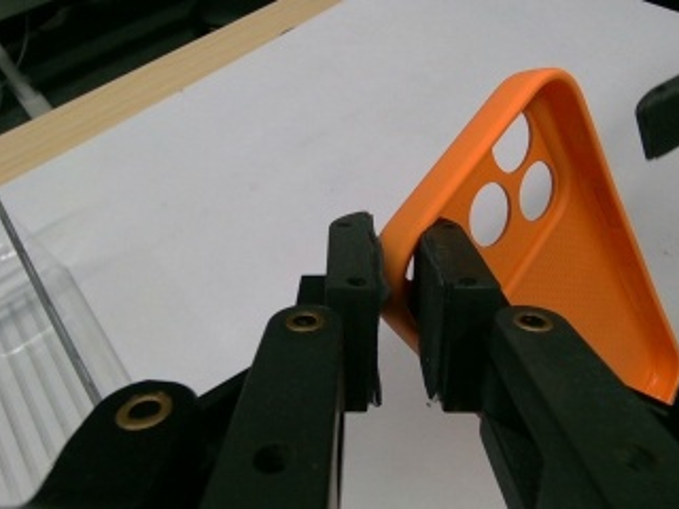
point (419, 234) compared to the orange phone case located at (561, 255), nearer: point (419, 234)
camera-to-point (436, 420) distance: 228 millimetres
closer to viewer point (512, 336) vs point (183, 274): point (512, 336)
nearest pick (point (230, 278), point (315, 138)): point (230, 278)
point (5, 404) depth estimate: 253 millimetres
